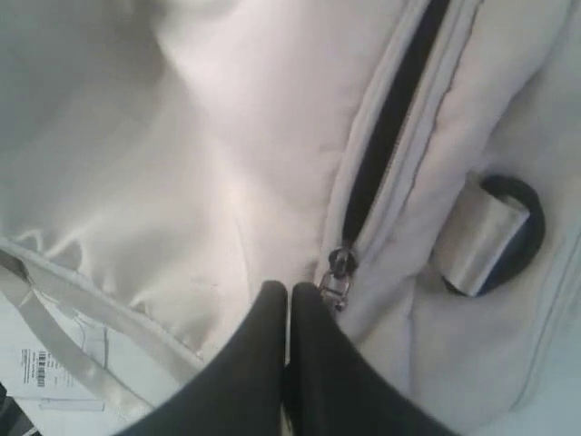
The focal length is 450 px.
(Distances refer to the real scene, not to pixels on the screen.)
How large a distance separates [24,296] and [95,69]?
0.215m

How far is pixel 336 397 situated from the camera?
0.069m

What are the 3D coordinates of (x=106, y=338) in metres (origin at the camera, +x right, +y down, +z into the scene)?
(-0.160, 0.123, 0.397)

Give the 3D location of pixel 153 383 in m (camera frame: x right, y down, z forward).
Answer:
(-0.113, 0.155, 0.377)

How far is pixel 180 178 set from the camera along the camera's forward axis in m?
0.278

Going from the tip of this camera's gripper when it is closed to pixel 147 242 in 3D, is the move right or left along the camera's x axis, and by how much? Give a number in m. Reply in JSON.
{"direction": "left", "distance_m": 0.079}

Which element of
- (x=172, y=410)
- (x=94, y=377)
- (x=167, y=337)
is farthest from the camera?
(x=94, y=377)

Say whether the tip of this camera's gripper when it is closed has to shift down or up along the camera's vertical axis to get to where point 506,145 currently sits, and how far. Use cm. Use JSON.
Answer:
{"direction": "up", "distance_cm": 5.2}

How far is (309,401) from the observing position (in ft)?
0.226

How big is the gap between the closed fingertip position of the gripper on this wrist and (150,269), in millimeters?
146

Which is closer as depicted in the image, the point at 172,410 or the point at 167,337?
the point at 172,410

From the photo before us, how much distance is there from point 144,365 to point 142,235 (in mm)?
180

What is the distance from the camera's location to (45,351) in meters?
0.421

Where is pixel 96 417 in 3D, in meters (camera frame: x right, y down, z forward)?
(-0.167, 0.189, 0.391)

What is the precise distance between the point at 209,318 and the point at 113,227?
0.086 metres

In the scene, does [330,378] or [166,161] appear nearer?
[330,378]

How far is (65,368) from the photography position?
0.394 m

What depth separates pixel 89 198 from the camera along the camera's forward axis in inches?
11.01

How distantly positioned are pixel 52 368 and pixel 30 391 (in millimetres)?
33

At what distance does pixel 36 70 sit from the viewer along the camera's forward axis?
0.293 meters

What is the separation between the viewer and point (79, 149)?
297 millimetres

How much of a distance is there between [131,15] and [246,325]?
0.288 metres

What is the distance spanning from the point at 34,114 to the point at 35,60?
0.115ft

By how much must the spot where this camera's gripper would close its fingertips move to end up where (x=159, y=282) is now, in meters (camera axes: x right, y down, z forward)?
(-0.069, 0.013, 0.120)

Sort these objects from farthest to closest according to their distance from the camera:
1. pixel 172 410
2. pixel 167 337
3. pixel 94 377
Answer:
1. pixel 94 377
2. pixel 167 337
3. pixel 172 410

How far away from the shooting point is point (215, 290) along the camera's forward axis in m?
0.227

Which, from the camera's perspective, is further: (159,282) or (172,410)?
(159,282)
